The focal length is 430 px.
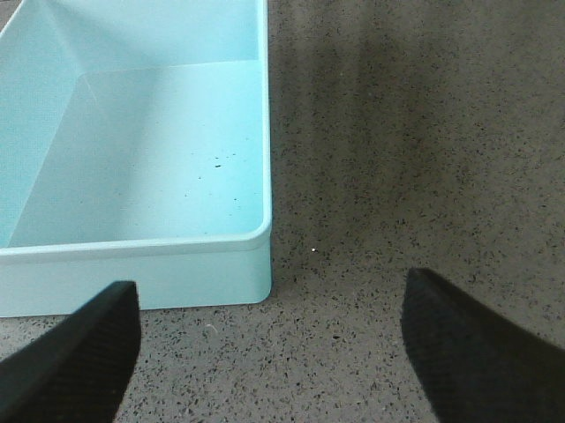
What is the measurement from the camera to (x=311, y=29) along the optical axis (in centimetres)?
53.8

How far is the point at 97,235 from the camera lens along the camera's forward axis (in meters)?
0.363

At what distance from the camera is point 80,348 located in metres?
0.077

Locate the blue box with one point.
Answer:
(140, 269)

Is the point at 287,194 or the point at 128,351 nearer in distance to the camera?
the point at 128,351

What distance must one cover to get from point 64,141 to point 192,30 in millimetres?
178

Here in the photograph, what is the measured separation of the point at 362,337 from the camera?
29.7cm

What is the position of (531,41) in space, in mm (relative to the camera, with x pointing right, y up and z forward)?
(275, 167, 485)

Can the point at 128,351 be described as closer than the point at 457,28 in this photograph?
Yes

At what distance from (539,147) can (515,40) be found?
168mm

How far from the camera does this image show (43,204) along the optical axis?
38.9cm

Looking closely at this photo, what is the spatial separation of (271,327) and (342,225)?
102 millimetres

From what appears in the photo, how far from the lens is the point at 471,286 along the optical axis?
31.3 cm

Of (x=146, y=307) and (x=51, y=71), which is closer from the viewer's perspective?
(x=146, y=307)

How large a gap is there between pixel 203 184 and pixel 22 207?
161mm

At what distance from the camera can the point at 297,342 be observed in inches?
11.73

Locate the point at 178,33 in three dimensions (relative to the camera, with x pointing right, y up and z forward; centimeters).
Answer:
(-11.4, 17.4, 47.7)

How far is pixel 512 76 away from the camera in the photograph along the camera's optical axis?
45.2cm
